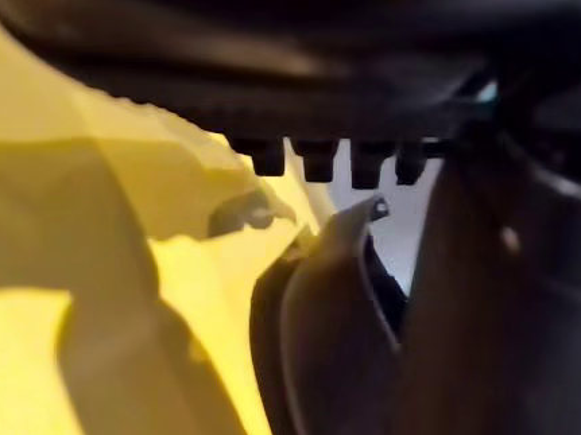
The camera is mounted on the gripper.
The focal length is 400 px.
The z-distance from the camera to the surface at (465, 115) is 0.06 m.
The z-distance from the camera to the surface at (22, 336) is 0.08 m.
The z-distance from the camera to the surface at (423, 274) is 0.06 m.
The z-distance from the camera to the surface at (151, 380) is 0.10 m.
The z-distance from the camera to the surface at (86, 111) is 0.11 m.
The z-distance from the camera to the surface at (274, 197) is 0.17 m.
